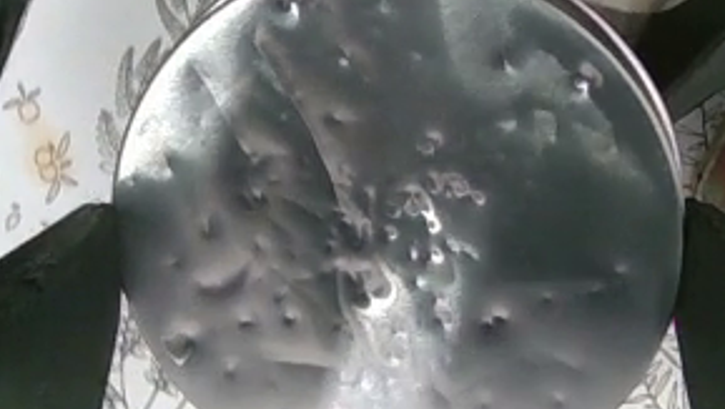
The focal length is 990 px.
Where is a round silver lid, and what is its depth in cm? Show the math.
Pixel: (397, 176)
Edge pixels: (123, 147), (671, 304)
Apparent size = √((671 − 123)² + (304 − 147)²) = 570 px
Real size ≈ 8.1 cm
Distance from the camera = focal length × real size / apparent size = 990 × 8.1 / 570 = 14.1 cm
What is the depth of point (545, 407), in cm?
14.5
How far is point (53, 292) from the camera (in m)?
0.115
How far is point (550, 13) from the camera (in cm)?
13.4
